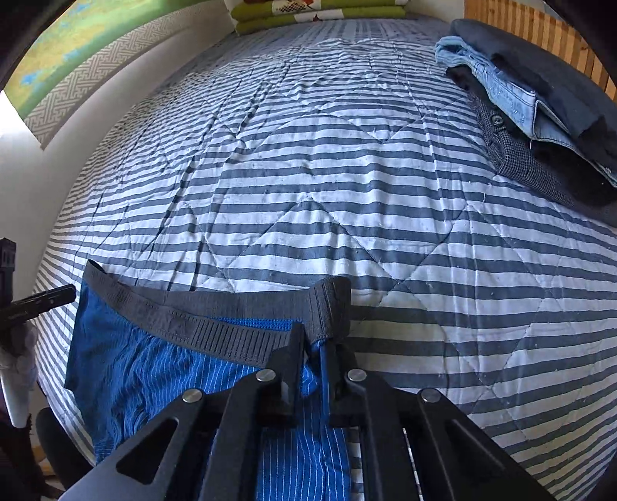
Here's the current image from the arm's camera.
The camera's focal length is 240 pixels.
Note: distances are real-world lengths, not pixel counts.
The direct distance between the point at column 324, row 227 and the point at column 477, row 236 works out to 12.5 cm.
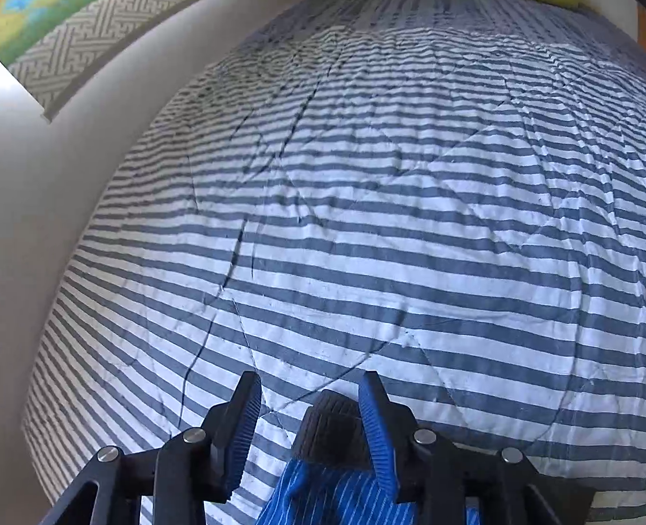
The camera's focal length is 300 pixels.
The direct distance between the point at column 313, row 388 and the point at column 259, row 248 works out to 12.3 cm.
